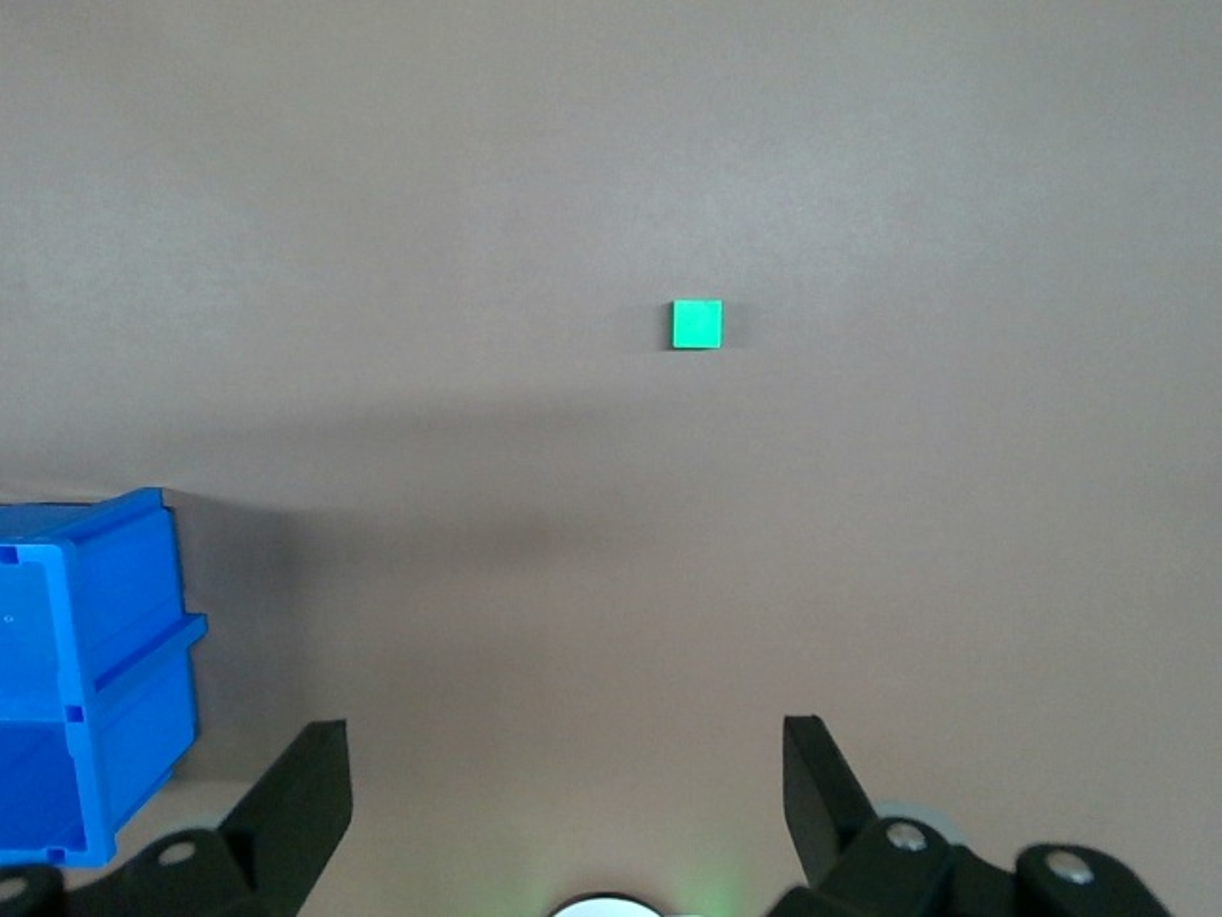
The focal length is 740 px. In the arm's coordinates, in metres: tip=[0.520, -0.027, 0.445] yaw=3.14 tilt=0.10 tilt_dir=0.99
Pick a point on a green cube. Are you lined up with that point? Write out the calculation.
Green cube: at (697, 316)
Spot straight below the gripper: (627, 425)
Offset right in the picture ≈ 0.055 m
Offset up in the picture ≈ 0.087 m
Picture right, in the arm's axes = (cos(yaw), sin(yaw)) = (cos(3.14), sin(3.14)) = (-1.000, 0.002)
Picture up, in the arm's axes = (-sin(yaw), cos(yaw)) = (-0.002, -1.000)
Move = offset right * picture right + offset up * picture up = 0.055 * (-1.000, 0.002) + 0.087 * (-0.002, -1.000) = (-0.055, -0.087) m
Goal = tip + move = (0.520, -0.027) + (-0.055, -0.087) = (0.465, -0.114) m
Length of the move = sqrt((-0.055)^2 + (-0.087)^2) = 0.103 m
Lined up (within 0.02 m)? 0.103 >= 0.02, so no
